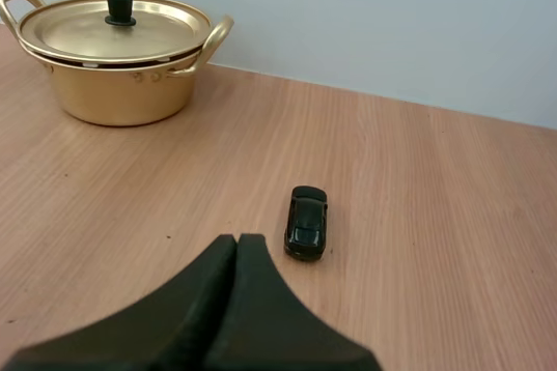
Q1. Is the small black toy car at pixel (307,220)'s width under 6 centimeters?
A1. yep

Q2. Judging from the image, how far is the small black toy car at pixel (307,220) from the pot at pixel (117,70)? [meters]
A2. Roughly 0.189 meters.

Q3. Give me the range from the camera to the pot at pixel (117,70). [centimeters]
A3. Estimated at 31.7 centimeters.

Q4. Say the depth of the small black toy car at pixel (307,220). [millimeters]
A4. About 276 millimeters from the camera.

